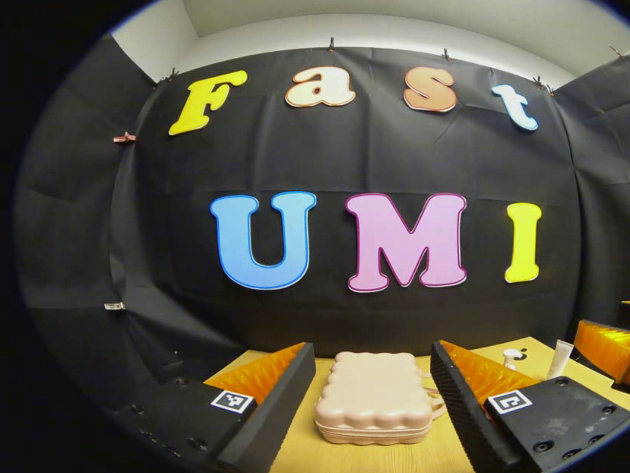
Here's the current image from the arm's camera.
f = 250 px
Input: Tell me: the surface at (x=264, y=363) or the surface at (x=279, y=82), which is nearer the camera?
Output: the surface at (x=264, y=363)
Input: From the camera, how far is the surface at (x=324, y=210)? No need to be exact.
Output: 0.71m
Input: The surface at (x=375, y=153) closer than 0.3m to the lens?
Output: no
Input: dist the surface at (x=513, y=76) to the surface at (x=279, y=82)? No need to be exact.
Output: 1.14m
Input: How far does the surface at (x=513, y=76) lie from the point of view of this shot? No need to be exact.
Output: 0.66m
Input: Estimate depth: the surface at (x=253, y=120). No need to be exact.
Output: 0.74m
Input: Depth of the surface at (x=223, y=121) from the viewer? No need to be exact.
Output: 0.76m
